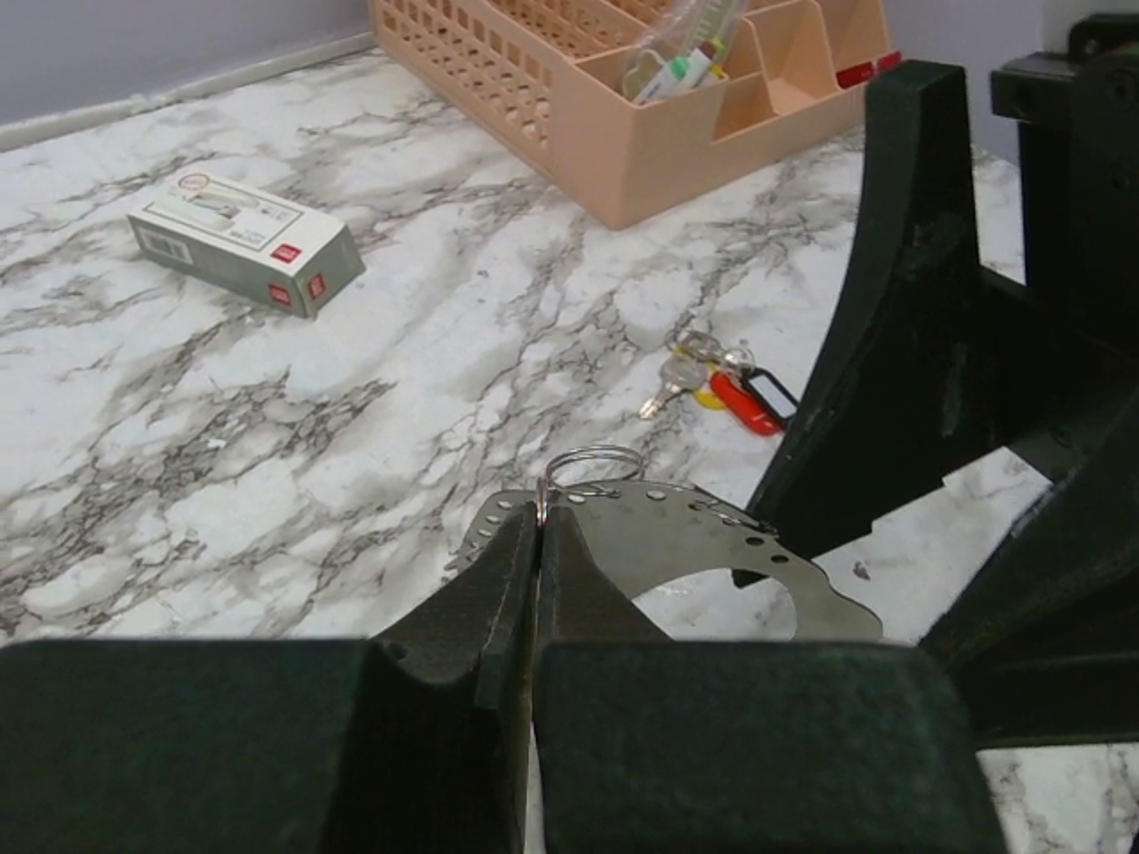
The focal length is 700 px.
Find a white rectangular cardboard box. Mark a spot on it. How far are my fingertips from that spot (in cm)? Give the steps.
Where the fingertips would meet: pixel (543, 524), depth ≈ 14.9 cm
White rectangular cardboard box: pixel (255, 244), depth ≈ 37.9 cm
Forward = object depth - fingertip depth = 37.9 - 14.9 = 23.0 cm
Right of the fingertips ≈ -16.8 cm
Down from the fingertips ≈ -12.3 cm
Distance = sqrt(forward^2 + right^2 + down^2) = sqrt(23.0^2 + (-16.8)^2 + (-12.3)^2) = 31.0 cm
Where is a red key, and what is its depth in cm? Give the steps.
Location: (744, 408)
Opposite edges: (712, 374), (773, 434)
Size in the image = sqrt((773 - 712)^2 + (434 - 374)^2) = 86 px
Real size ≈ 4.8 cm
Depth = focal length * real size / size in the image = 700 * 4.8 / 86 = 39.1 cm
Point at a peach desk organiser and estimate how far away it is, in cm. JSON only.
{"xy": [531, 66], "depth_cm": 46.5}
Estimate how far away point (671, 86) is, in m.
0.409
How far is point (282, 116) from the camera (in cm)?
51.8
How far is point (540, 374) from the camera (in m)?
0.389
